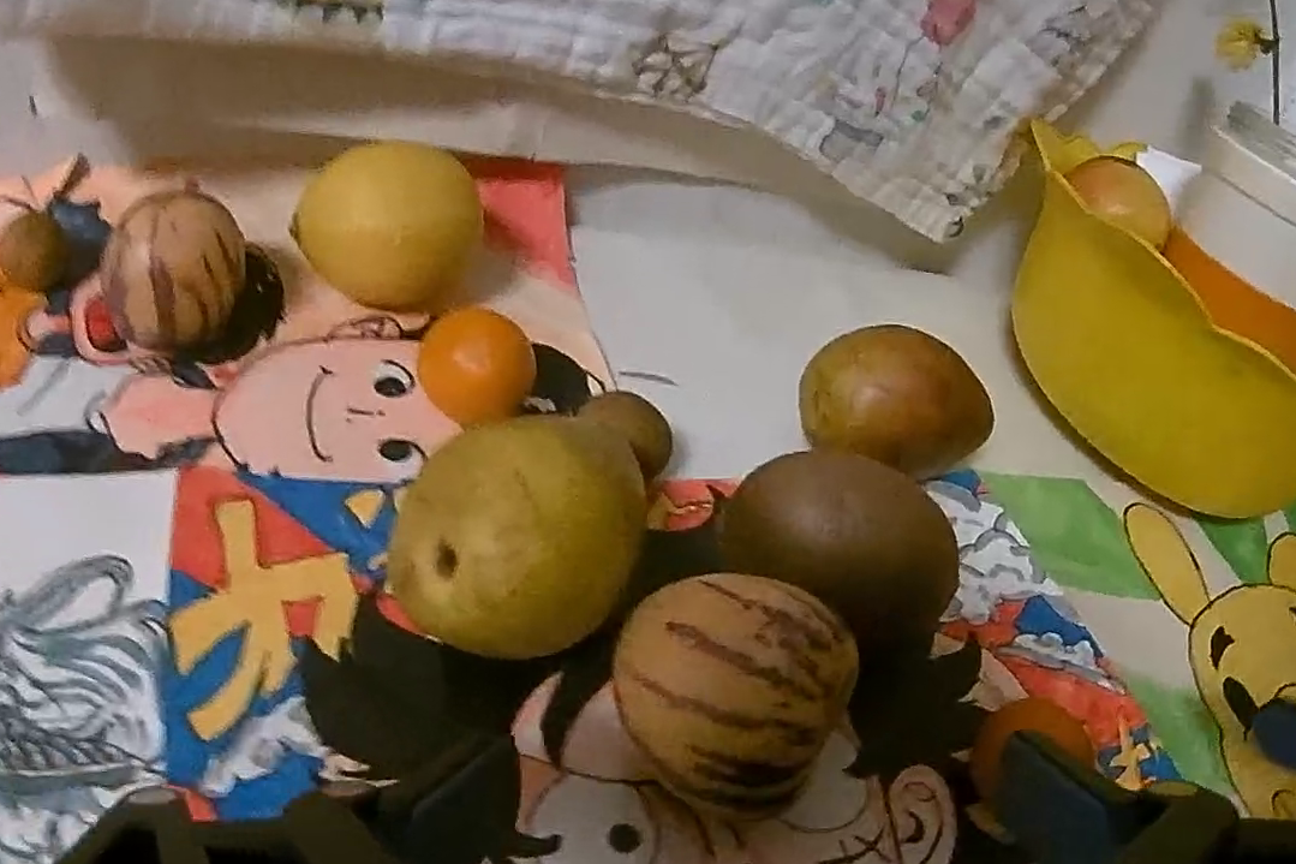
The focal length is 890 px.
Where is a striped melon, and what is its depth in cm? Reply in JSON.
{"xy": [736, 689], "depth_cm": 17.2}
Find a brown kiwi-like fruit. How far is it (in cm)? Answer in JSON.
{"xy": [837, 544], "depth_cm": 20.8}
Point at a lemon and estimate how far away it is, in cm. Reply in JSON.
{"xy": [388, 222], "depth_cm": 24.8}
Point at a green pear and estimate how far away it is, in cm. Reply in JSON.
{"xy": [509, 538], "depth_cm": 17.5}
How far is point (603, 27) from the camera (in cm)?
26.8
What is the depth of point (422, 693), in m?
0.192
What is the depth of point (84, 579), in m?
0.168
